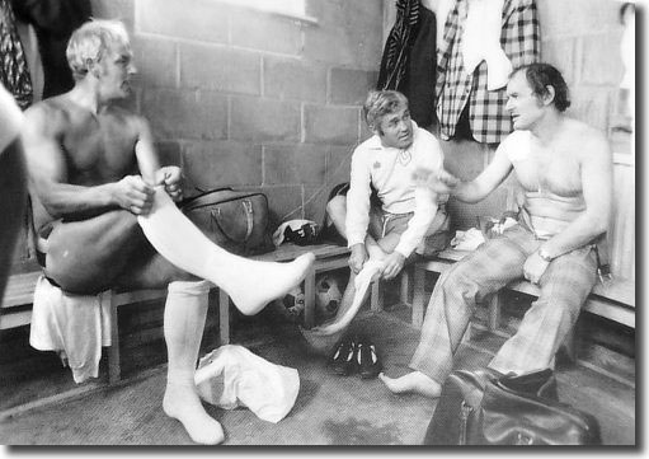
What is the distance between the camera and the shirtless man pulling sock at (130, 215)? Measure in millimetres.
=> 2687 millimetres from the camera.
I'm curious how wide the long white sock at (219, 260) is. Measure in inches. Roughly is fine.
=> Just about 4 inches.
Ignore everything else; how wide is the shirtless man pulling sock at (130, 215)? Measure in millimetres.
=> roughly 481 millimetres
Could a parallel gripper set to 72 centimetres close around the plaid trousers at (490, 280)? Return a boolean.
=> True
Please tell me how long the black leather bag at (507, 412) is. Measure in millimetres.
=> Around 488 millimetres, longest side.
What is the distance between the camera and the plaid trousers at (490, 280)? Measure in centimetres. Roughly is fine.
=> I'd say 294 centimetres.
